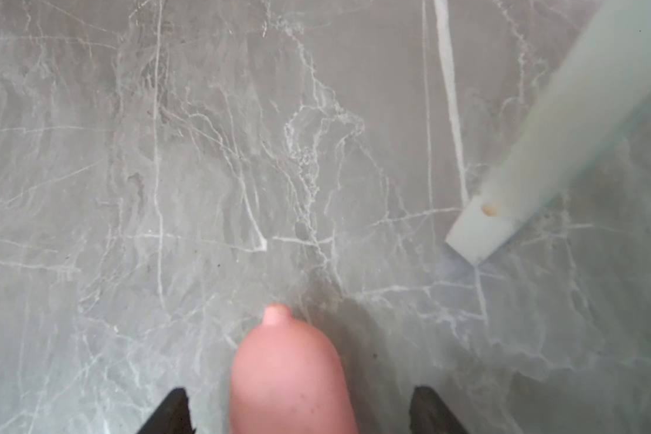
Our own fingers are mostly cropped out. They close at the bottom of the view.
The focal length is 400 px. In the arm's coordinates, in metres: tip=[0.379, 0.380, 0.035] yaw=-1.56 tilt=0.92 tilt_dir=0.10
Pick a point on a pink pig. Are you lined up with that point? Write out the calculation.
Pink pig: pixel (294, 426)
Going straight down, the gripper lands at: (304, 410)
Offset right in the picture ≈ -0.002 m
Offset up in the picture ≈ -0.003 m
Picture right, in the arm's axes = (cos(yaw), sin(yaw)) = (cos(-1.56), sin(-1.56)) = (0.011, -1.000)
Picture up, in the arm's axes = (-sin(yaw), cos(yaw)) = (1.000, 0.011)
Move = offset right × picture right + offset up × picture up = -0.002 × (0.011, -1.000) + (-0.003) × (1.000, 0.011) = (-0.003, 0.002) m
Goal = tip + move = (0.379, 0.380) + (-0.003, 0.002) = (0.376, 0.382) m
Distance to move = √((-0.003)² + 0.002²) = 0.004 m
Lined up (within 0.02 m)? 0.004 < 0.02, so yes
